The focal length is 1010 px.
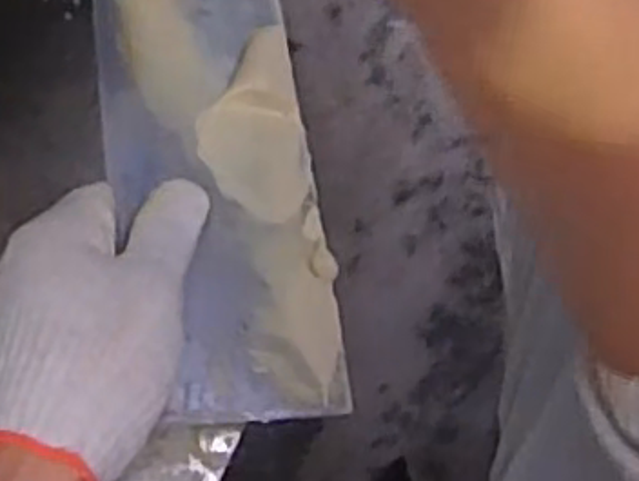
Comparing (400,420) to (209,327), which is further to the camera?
(400,420)

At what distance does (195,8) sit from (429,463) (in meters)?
0.403

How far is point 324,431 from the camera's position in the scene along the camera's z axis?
731 millimetres

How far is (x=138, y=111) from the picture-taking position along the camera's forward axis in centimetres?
45.7

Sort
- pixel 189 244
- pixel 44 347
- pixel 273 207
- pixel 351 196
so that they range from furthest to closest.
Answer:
pixel 351 196 > pixel 273 207 > pixel 189 244 > pixel 44 347

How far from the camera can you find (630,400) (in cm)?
27.9

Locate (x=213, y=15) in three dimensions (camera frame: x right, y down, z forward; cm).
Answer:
(-5.3, -11.2, 50.0)

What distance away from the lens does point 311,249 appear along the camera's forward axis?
46.0 centimetres

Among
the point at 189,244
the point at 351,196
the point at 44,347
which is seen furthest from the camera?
the point at 351,196

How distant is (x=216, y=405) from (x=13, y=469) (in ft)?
0.281

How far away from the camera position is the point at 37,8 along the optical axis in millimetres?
668

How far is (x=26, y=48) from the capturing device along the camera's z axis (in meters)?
0.673

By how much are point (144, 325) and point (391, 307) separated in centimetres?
36.9

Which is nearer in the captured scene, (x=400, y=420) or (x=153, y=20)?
(x=153, y=20)

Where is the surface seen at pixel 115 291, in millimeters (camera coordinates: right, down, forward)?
(-75, 18, 373)

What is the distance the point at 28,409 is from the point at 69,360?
2.1 centimetres

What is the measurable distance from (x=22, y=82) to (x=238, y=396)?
1.166 feet

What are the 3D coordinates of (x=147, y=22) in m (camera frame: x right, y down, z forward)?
(-0.083, -0.105, 0.483)

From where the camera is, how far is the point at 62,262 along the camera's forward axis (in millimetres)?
381

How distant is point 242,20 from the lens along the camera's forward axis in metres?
0.503

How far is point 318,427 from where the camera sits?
0.726 meters

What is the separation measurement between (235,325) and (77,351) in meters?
0.084

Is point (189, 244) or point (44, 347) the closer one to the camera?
point (44, 347)
